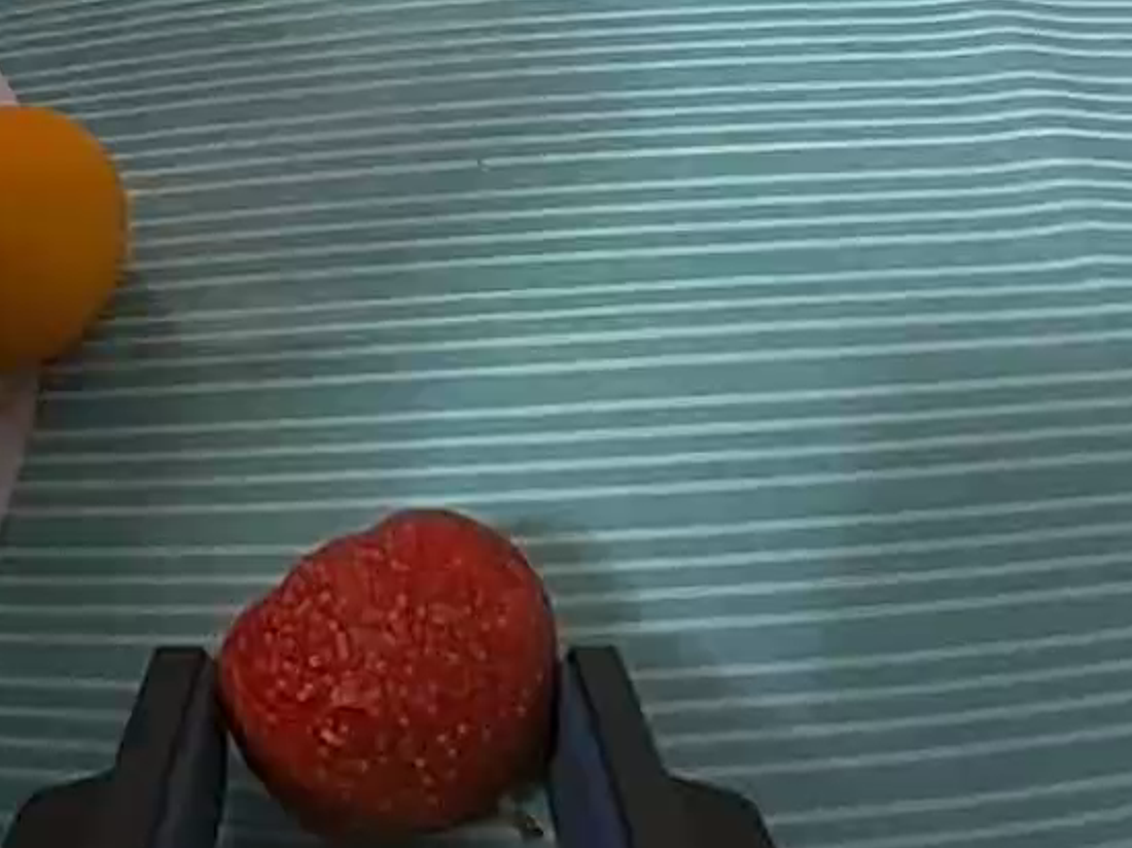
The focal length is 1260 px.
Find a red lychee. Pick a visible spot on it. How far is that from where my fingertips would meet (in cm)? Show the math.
Where the fingertips would meet: at (394, 700), depth ≈ 12.9 cm
Red lychee: at (387, 674), depth ≈ 10.9 cm
Ahead = object depth - fingertip depth = 10.9 - 12.9 = -2.0 cm
Right of the fingertips ≈ -0.1 cm
Down from the fingertips ≈ -0.8 cm
Straight-line distance = sqrt(ahead^2 + right^2 + down^2) = sqrt((-2.0)^2 + (-0.1)^2 + (-0.8)^2) = 2.2 cm
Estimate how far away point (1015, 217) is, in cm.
15.4
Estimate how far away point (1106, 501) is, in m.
0.131
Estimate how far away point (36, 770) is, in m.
0.136
